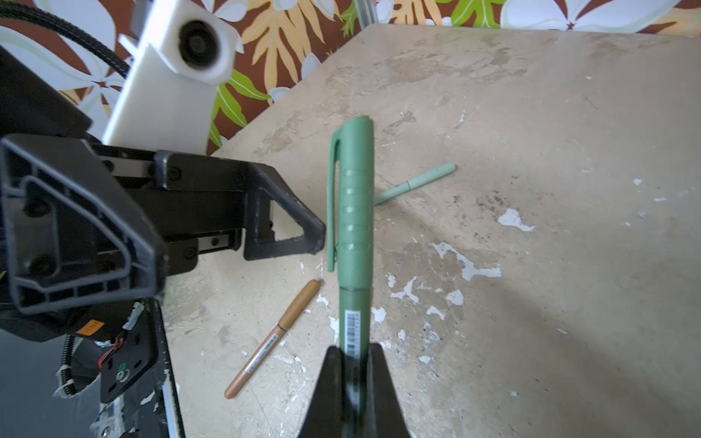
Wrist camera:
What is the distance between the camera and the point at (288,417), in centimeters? 22.9
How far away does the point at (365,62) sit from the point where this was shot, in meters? 0.561
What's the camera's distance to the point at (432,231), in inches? 11.0
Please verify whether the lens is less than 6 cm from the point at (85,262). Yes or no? No.
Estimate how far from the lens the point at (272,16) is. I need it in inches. 22.3
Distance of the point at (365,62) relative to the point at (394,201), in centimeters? 39.0
